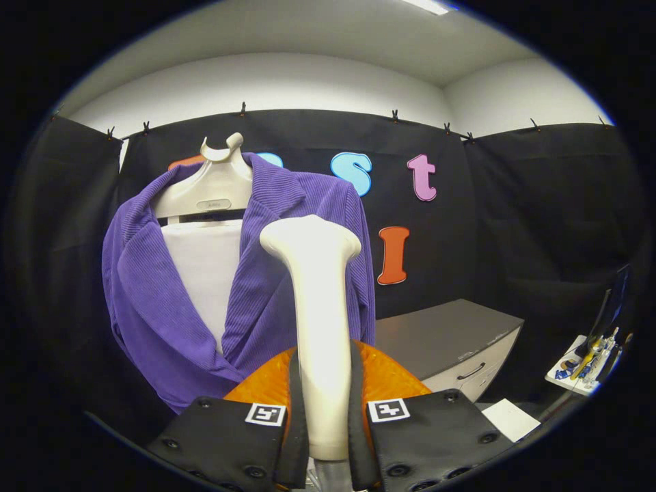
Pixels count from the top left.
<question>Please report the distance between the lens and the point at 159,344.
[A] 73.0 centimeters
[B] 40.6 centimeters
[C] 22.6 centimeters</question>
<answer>C</answer>
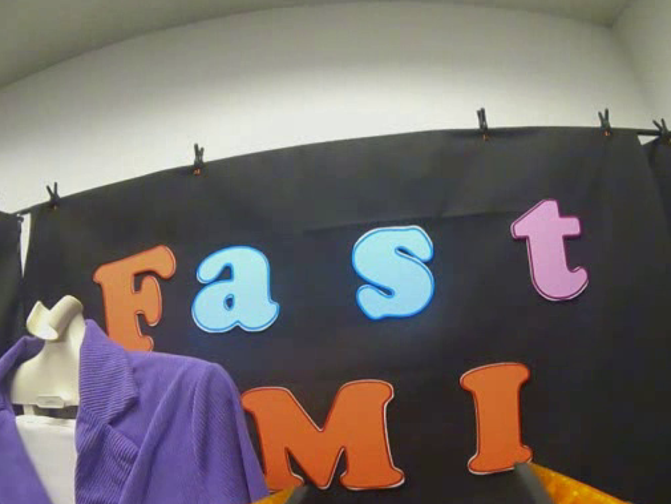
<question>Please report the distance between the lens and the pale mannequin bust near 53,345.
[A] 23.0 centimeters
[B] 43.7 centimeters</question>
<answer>B</answer>
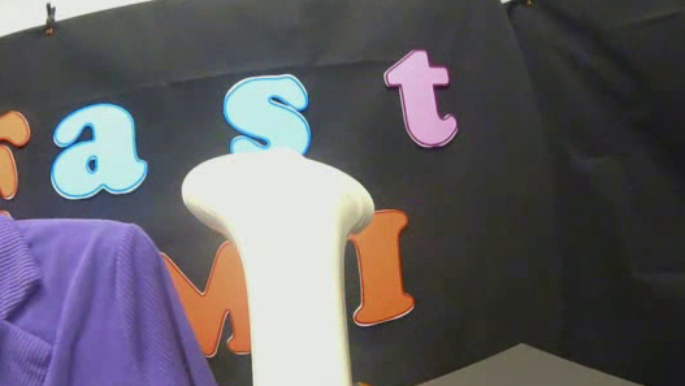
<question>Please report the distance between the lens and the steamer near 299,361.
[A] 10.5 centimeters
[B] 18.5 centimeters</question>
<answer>A</answer>
